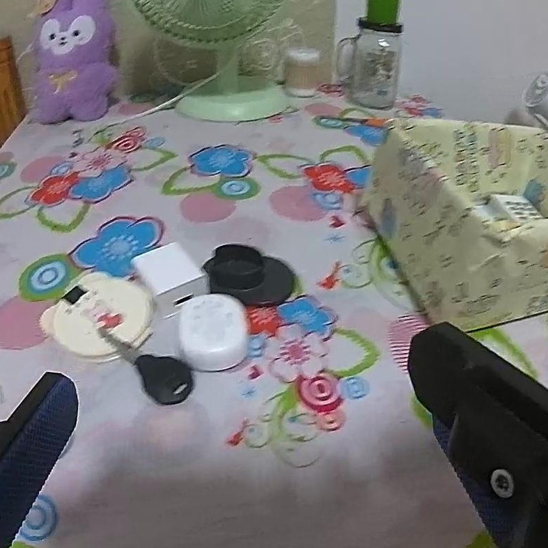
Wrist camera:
The horizontal direction the white oval case at x=214, y=332 must move in the image to reach the round cream disc is left.
toward the black key fob, the camera-relative depth direction for the purple plush toy: closer
If the robot picked up the purple plush toy, it would carry it to the black key fob by moving it to the right in the frame.
Sliding the black round lid over to the jar would move it in the image in this vertical direction: up.
Vertical direction of the purple plush toy from the black key fob in the frame: up
With respect to the purple plush toy, the jar is positioned to the right in the frame.
Moving the black round lid over to the purple plush toy requires a horizontal shift in the frame to the left.
